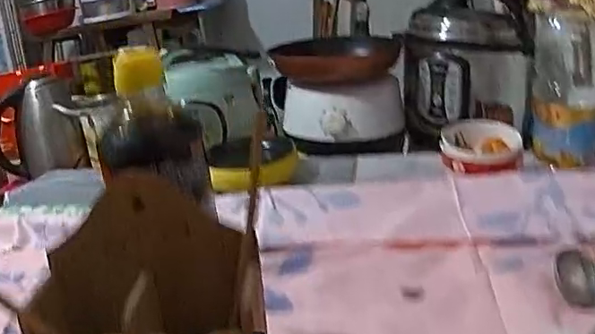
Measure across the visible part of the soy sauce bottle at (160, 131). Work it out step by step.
True size ≈ 6.8 cm
Edges: (99, 142), (200, 124)
Size in pixels = sqrt((200 - 99)^2 + (142 - 124)^2) = 103 px
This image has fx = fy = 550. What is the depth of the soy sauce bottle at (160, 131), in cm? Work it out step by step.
Distance = focal length * true size / size in pixels = 550 * 6.8 / 103 = 36.3 cm
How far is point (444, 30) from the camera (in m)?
0.879
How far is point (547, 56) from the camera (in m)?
0.699
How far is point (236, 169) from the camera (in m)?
0.793
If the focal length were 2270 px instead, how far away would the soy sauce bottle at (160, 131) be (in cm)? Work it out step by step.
Distance = focal length * true size / size in pixels = 2270 * 6.8 / 103 = 149.9 cm
